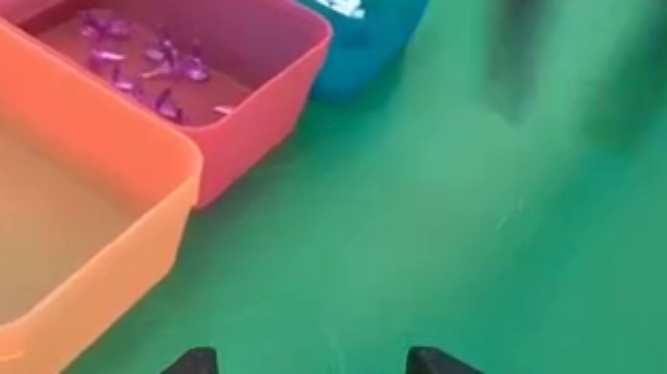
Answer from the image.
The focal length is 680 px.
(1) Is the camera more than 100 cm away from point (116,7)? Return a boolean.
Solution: False
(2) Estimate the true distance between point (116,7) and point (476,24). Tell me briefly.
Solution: distance from point (116,7) to point (476,24) is roughly 28.1 cm
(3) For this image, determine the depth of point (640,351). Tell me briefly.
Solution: From the lens, point (640,351) is about 37.3 cm away.
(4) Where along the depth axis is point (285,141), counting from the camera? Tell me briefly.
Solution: The z-distance from the camera to point (285,141) is 42.9 cm.
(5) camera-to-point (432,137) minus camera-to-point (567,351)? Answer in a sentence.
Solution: The additional distance from the camera to point (432,137), beyond point (567,351), is 10.1 cm.
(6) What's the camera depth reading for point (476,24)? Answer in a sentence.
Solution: From the look of it, point (476,24) is 57.5 cm from the camera.
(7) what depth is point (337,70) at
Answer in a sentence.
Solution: From where the picture was taken, point (337,70) is about 44.8 cm away.
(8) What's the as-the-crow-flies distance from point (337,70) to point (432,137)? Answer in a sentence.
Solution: Point (432,137) lies at a distance from point (337,70) of about 7.6 cm.
